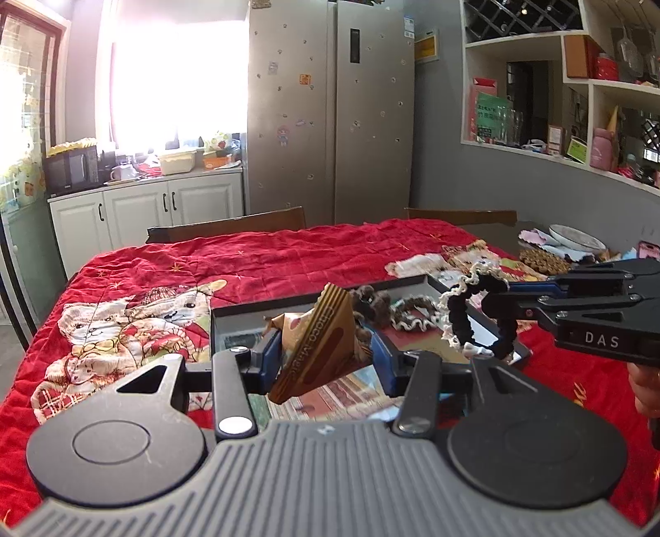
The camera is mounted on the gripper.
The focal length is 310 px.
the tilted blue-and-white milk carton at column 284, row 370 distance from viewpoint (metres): Can't see any tilted blue-and-white milk carton
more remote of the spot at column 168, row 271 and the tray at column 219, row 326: spot at column 168, row 271
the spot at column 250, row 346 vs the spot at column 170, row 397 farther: spot at column 250, row 346
